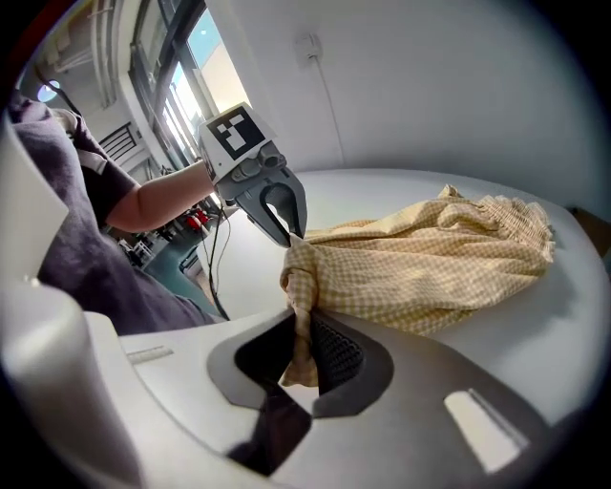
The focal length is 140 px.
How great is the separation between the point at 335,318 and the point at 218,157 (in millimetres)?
182

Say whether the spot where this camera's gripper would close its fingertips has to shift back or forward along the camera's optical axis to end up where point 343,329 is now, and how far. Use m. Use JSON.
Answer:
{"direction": "back", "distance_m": 0.036}

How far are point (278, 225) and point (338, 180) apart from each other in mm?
359

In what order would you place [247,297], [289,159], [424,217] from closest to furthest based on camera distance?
[424,217]
[247,297]
[289,159]

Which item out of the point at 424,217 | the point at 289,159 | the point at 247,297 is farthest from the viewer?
the point at 289,159

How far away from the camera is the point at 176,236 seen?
3246 millimetres

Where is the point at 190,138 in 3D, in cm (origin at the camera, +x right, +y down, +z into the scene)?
(-161.0, -143.5, 143.7)

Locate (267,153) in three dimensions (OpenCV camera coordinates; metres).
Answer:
(-0.046, -0.106, 0.157)

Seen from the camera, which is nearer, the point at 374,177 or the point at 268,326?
the point at 268,326

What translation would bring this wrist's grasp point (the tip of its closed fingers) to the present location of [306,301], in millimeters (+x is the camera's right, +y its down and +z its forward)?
(8, -5, 2)

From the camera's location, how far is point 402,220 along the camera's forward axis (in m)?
0.189

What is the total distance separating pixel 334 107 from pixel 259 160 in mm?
505

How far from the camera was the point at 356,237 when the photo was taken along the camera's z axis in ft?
0.667

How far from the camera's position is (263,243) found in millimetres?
333

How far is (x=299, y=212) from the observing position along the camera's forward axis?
0.208 meters

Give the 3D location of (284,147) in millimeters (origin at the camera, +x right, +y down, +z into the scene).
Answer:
(-110, -479, 664)

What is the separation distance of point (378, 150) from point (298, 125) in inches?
14.40

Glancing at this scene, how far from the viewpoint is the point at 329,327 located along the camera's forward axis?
7.7cm

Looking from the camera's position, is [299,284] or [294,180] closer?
[299,284]

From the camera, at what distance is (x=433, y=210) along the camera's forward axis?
0.567 feet

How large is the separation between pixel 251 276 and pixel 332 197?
0.935 ft

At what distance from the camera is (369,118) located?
39.0 centimetres

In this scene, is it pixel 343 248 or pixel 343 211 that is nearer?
pixel 343 248

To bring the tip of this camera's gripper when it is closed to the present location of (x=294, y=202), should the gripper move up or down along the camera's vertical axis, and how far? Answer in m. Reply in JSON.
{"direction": "up", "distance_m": 0.109}

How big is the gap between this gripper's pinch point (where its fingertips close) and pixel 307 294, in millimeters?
14

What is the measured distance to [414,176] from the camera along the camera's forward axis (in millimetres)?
346

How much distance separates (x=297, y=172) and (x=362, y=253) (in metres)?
0.682
